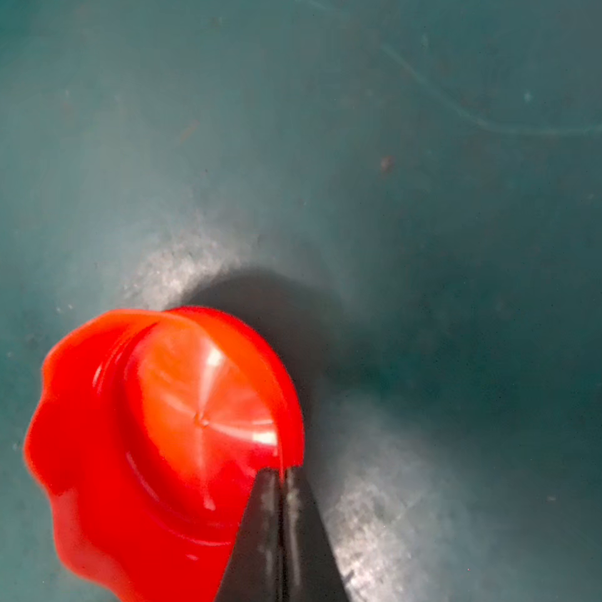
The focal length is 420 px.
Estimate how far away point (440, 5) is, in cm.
10.2
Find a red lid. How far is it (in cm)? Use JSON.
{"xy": [166, 413], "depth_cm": 12.6}
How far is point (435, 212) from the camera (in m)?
0.105
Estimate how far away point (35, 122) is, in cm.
14.2
